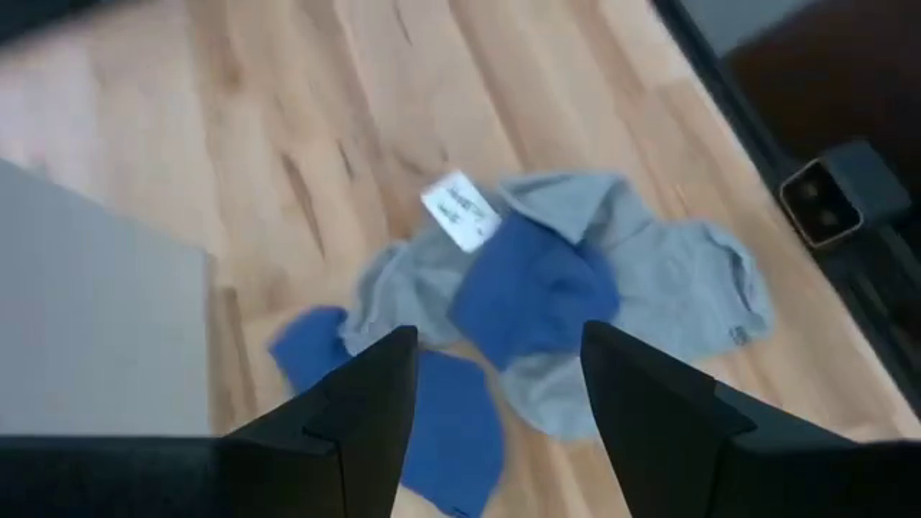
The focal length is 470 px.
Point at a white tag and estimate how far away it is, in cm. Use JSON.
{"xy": [458, 207], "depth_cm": 30.9}
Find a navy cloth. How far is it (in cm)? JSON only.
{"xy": [538, 288], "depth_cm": 27.4}
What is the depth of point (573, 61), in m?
0.351
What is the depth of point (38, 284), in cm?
20.6
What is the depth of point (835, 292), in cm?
27.5
